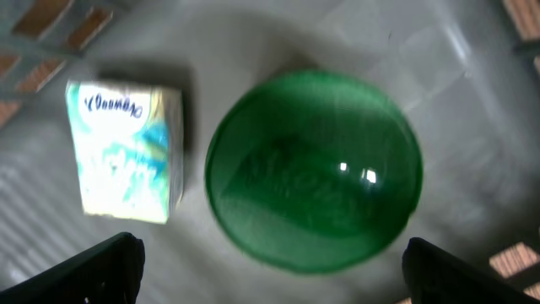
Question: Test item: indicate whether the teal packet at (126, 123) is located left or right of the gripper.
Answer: left

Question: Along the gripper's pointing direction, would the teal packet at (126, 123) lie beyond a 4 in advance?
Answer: no

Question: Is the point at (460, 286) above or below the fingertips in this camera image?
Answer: below

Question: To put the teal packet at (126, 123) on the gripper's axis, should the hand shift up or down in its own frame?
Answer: up

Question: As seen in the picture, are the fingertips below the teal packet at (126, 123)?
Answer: yes

